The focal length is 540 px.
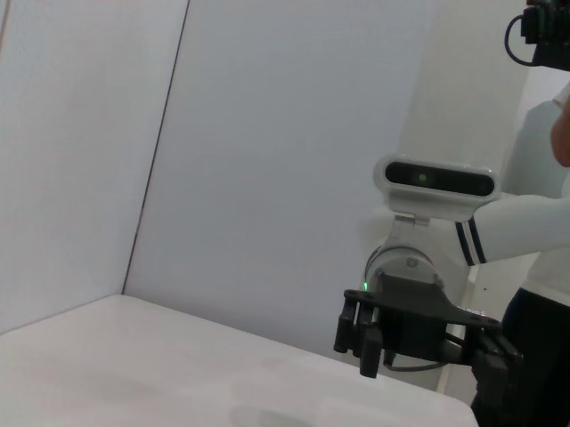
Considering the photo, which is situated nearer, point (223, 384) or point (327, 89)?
point (223, 384)

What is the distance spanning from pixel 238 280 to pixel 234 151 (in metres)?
0.214

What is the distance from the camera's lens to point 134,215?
0.892 metres

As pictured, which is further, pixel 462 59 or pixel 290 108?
pixel 462 59

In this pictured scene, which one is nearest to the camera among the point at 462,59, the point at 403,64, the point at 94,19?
the point at 94,19

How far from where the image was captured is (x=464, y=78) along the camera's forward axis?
1.635 m

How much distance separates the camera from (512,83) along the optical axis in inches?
63.98

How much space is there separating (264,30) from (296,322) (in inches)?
18.72

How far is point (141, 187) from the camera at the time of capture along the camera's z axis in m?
0.884

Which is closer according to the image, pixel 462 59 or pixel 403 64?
pixel 403 64

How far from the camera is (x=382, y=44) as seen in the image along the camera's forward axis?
0.857 m

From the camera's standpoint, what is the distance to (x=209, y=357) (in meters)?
0.736

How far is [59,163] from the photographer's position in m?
0.648

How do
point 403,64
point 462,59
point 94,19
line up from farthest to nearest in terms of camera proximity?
point 462,59 → point 403,64 → point 94,19

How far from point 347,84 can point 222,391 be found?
0.505 m

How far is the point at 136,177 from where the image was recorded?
0.856m

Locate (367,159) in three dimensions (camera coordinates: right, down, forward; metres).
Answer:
(0.142, -0.091, 0.873)

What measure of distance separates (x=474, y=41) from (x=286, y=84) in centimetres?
99.3

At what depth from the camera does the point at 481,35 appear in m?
1.623

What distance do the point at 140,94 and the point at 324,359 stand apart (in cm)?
48.7

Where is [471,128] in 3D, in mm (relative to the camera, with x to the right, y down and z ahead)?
(571, -260, 1620)

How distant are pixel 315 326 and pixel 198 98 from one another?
16.57 inches

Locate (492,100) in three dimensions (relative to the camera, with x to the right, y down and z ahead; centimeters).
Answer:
(63.6, -34.6, 162.9)
